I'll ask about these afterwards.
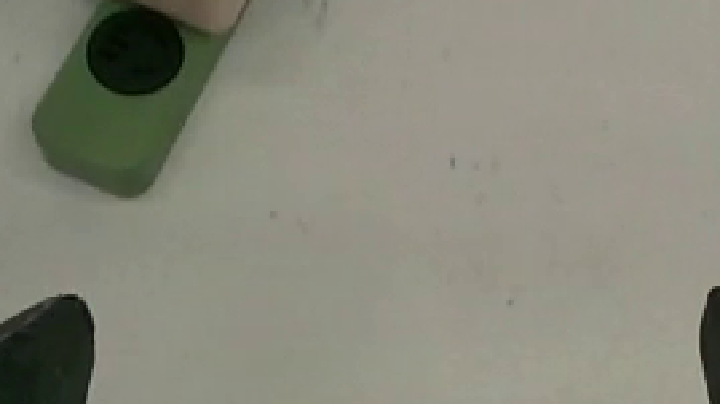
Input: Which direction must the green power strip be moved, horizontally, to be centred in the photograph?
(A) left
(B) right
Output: B
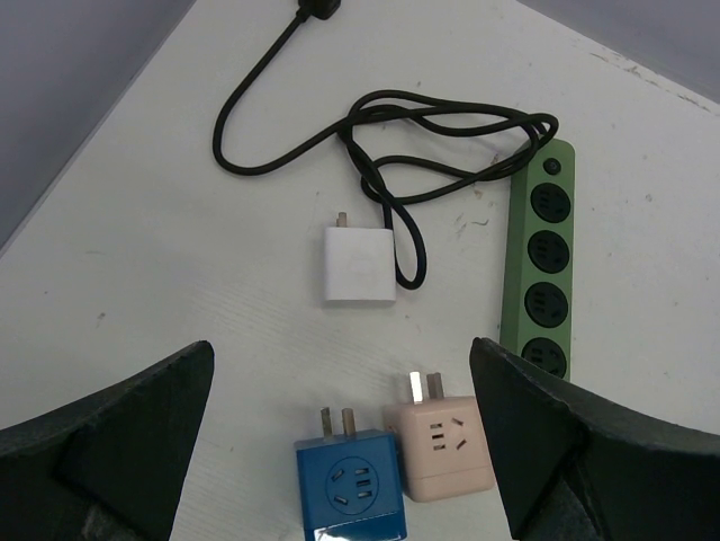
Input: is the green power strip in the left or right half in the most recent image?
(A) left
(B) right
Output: B
